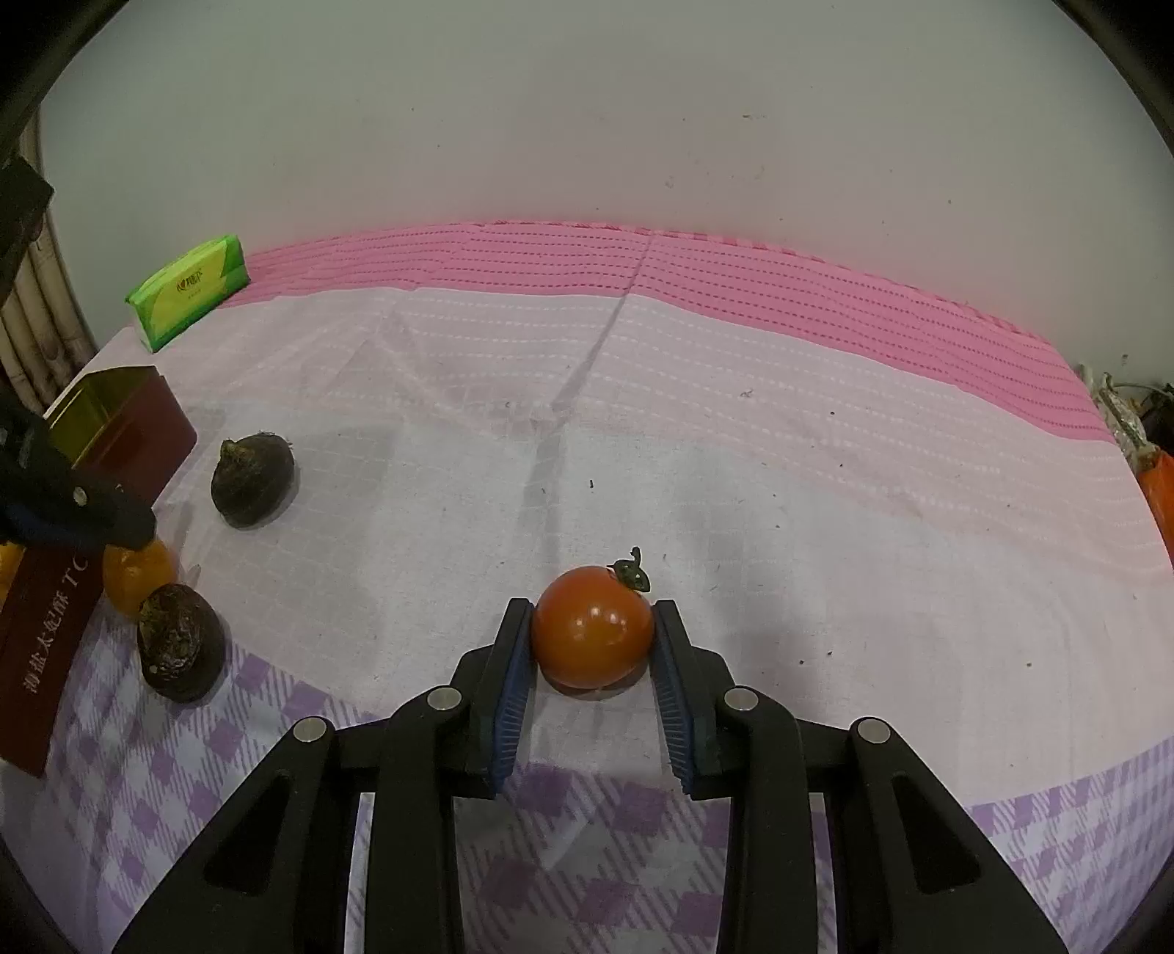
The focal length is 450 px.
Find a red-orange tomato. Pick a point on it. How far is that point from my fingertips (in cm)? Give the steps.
Where the fingertips would meet: at (592, 621), depth ~ 12.9 cm
Red-orange tomato: at (592, 635), depth ~ 10.1 cm
Ahead = object depth - fingertip depth = 10.1 - 12.9 = -2.8 cm
Right of the fingertips ~ 0.0 cm
Down from the fingertips ~ -0.5 cm
Distance = sqrt(ahead**2 + right**2 + down**2) = sqrt((-2.8)**2 + 0.0**2 + (-0.5)**2) = 2.8 cm
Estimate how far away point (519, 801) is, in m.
0.094
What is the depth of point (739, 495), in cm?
15.9
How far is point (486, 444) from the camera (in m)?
0.176
